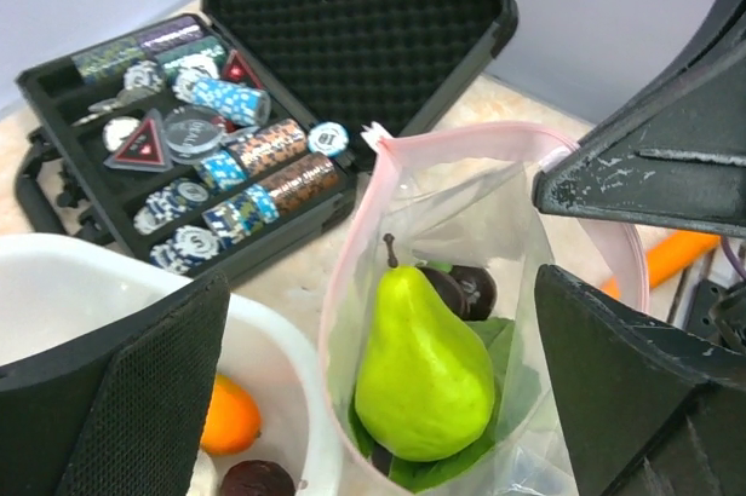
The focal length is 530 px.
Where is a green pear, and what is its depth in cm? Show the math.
Location: (420, 362)
Edges: (369, 342), (493, 367)
Apparent size = sqrt((493 - 369)**2 + (367 - 342)**2) = 126 px
Physical size ~ 5.9 cm
Distance = focal length * physical size / apparent size = 530 * 5.9 / 126 = 24.8 cm
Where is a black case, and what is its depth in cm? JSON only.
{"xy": [348, 17], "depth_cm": 55.8}
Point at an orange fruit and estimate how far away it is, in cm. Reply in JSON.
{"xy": [227, 413], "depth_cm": 36.4}
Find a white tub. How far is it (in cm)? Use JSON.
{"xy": [45, 252], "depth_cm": 32.9}
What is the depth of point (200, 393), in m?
0.123
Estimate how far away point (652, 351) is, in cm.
8.6
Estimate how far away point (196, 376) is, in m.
0.121
